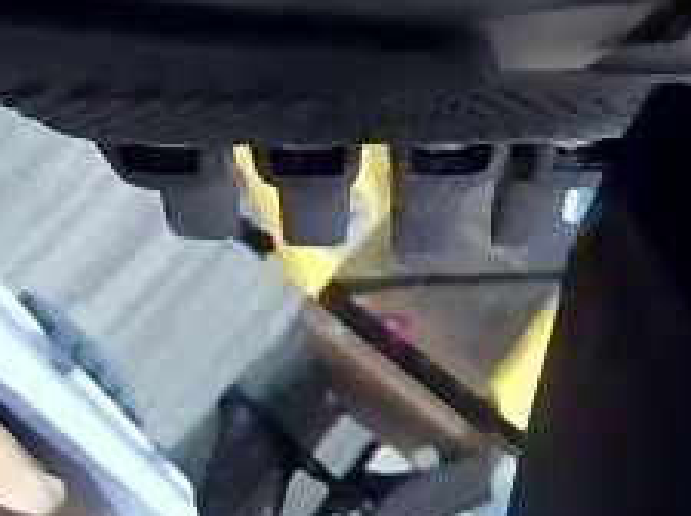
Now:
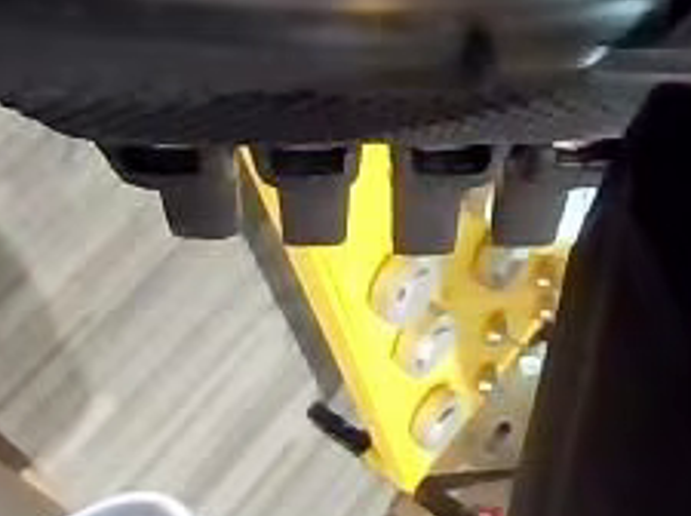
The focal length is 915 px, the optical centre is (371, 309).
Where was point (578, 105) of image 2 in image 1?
on the gripper
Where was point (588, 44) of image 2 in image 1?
on the gripper
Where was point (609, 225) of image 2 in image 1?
on the gripper
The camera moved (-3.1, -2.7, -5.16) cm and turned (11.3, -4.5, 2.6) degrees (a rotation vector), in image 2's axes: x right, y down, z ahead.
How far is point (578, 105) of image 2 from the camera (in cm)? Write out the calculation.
In image 1: it moves with the camera, so can't triangulate
Estimated depth ≈ 7.4 cm
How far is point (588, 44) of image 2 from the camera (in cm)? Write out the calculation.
In image 1: it moves with the camera, so can't triangulate
Estimated depth ≈ 5.9 cm
